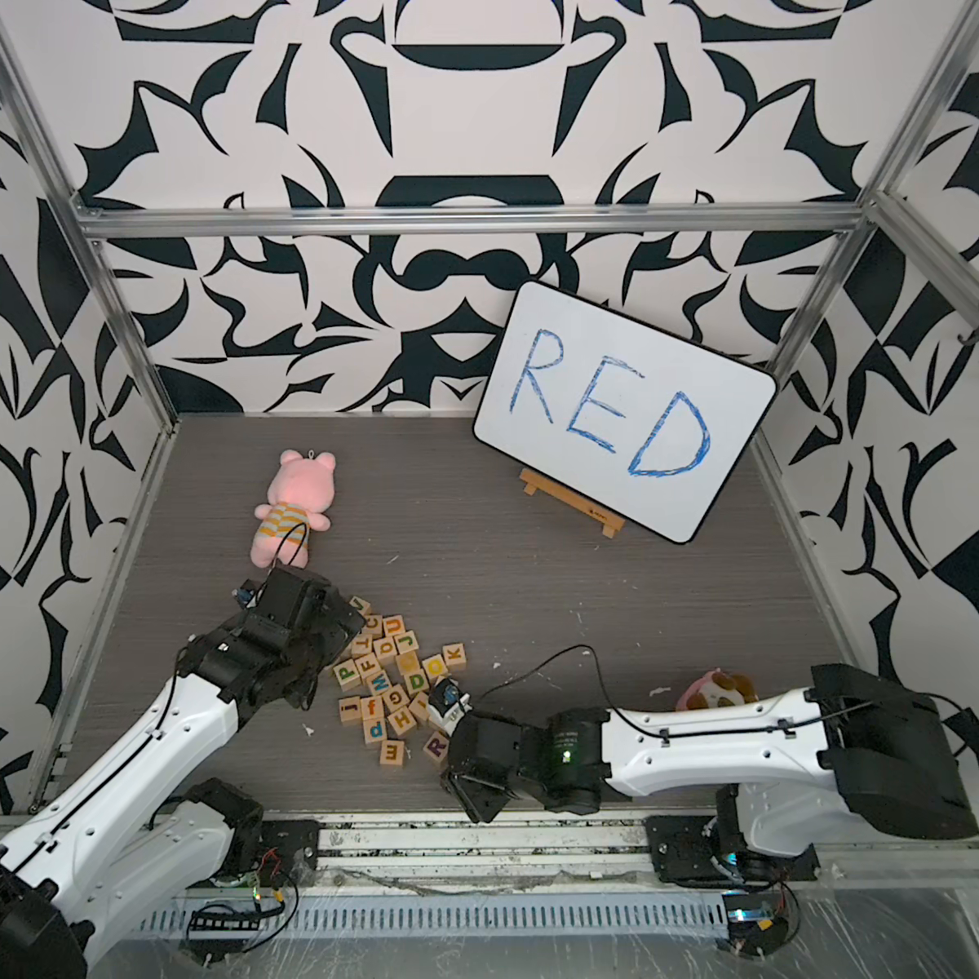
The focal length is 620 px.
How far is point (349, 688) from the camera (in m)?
0.88
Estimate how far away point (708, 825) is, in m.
0.77
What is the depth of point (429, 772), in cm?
81.9
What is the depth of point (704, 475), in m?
0.93
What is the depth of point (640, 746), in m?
0.52
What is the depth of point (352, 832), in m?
0.77
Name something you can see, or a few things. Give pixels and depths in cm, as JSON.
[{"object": "wooden block brown E", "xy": [392, 752], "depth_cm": 81.0}, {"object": "wooden block green P", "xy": [347, 674], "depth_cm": 87.4}, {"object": "small wooden easel", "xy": [612, 521], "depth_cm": 101.9}, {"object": "whiteboard with RED text", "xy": [651, 425], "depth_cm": 95.1}]
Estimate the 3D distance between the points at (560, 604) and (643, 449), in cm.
27.5
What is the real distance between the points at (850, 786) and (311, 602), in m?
0.47
